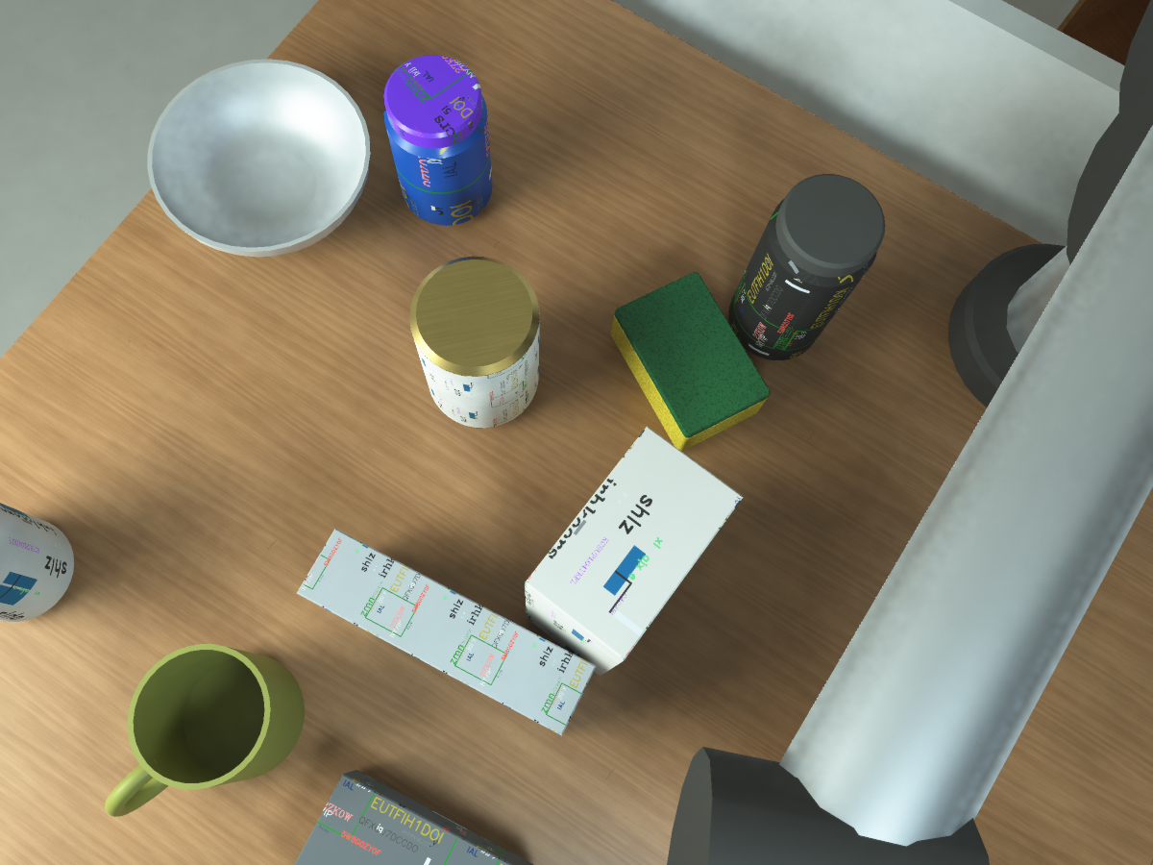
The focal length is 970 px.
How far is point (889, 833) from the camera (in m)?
0.361
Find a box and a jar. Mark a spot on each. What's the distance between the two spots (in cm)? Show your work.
Box: at (448, 630), depth ≈ 52.5 cm
Jar: at (806, 265), depth ≈ 54.1 cm
Gap in the image plane ≈ 28.0 cm
Depth gap = 54.1 - 52.5 = 1.6 cm
Total distance = √(gap in the image plane² + depth gap²) = √(28.0² + 1.6²) = 28.0 cm
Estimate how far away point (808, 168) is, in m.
0.715
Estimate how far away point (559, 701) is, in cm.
51.7
